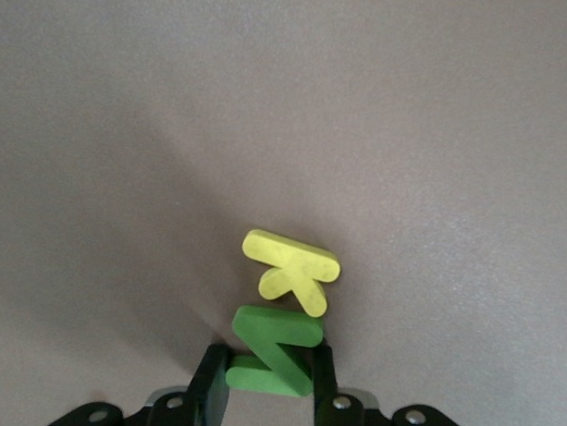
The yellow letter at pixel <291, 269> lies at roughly 0.140 meters from the camera.
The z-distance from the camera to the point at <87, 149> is 0.142 meters.
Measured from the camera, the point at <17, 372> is 0.159 meters away.
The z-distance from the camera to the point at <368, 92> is 0.137 meters.
